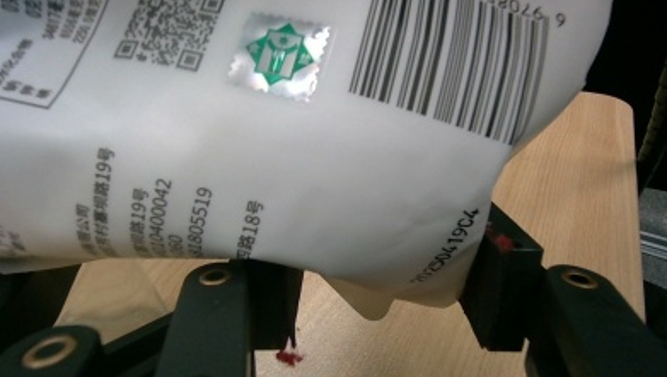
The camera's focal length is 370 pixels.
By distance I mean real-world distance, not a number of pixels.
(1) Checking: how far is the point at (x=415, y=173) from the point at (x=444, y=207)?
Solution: 0.008m
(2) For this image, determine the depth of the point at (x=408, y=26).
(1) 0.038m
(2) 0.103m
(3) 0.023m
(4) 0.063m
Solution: 4
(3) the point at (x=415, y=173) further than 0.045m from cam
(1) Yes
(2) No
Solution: 1
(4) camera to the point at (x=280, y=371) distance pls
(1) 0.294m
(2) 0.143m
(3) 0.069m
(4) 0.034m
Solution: 2
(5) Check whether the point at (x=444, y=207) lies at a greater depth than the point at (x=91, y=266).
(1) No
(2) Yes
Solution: 1
